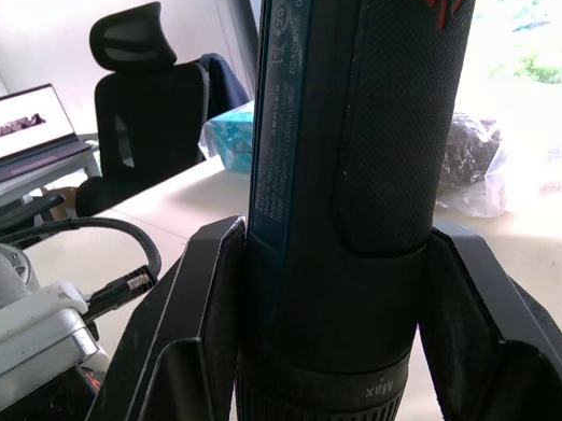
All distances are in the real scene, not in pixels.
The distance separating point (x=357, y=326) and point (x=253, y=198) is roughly 30 millimetres.
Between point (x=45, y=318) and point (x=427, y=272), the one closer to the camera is point (x=427, y=272).
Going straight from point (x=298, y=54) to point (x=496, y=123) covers 385 millimetres.
